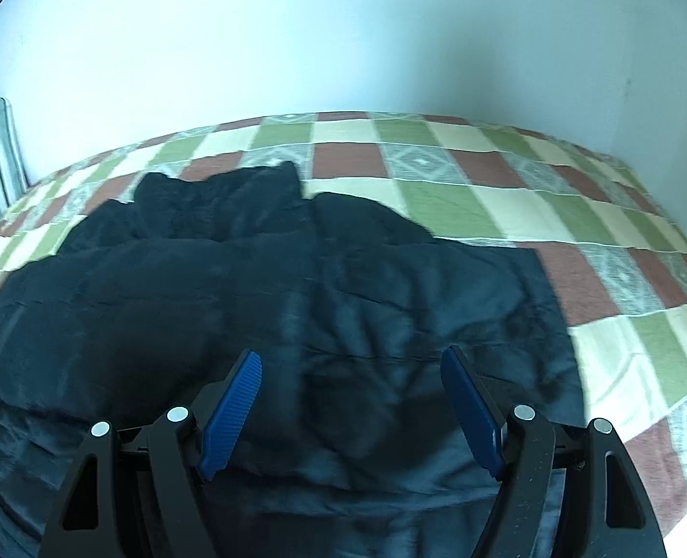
what is distance of the point at (596, 265) to the camera
Say it as you would aloud. -> twenty-four centimetres
dist the point at (383, 459) to the point at (140, 223)? Say it as you would aloud. -> thirty centimetres
What distance is the point at (369, 190) from the camera at? Say it as you would aloud. -> thirty-three centimetres
What's the distance to the point at (140, 223) from the camera position? Say it as you would aloud. -> twenty-six centimetres
How far off is the point at (273, 432) from whoever took this picture? Say it as you would aloud. -> fourteen centimetres
The point at (310, 393) is how far from the camera? Say it as you would aloud. -> sixteen centimetres
distance camera the point at (383, 459)
Say it as you would aloud. -> thirteen centimetres
Camera-to-point at (431, 403) range? Say it as you would aloud. -> fifteen centimetres
